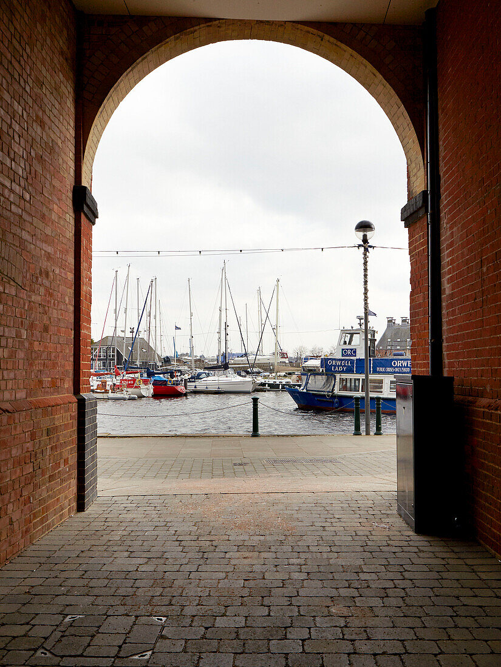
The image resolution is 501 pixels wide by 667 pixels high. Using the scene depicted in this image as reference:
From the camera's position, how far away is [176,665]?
246 centimetres

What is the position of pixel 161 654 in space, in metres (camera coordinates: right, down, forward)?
(-0.45, 1.64, 2.55)

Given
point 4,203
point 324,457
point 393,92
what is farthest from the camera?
point 324,457

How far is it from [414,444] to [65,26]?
17.5 feet

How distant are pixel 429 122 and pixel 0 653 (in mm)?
5635

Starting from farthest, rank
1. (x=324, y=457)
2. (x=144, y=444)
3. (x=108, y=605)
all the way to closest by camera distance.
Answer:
(x=144, y=444) → (x=324, y=457) → (x=108, y=605)

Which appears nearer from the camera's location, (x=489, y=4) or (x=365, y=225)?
(x=489, y=4)

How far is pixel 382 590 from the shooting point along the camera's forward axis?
3.26 metres

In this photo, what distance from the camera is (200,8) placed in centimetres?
546

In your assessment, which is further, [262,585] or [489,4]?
[489,4]

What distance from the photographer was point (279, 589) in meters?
3.27

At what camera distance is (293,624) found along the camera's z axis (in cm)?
284

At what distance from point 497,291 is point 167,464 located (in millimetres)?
6118

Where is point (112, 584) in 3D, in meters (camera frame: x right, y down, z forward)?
(-0.92, 1.69, 3.35)

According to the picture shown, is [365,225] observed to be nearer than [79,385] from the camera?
No

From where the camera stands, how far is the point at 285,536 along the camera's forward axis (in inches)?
168

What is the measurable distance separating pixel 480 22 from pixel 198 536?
4.93m

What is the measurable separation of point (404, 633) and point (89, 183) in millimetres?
5182

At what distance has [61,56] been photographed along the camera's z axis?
495 cm

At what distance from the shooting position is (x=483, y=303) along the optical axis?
411cm

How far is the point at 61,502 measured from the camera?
4.66 m

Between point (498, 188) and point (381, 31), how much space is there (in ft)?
9.74

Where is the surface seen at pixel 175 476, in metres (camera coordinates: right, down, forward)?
(-1.10, 2.10, 7.33)
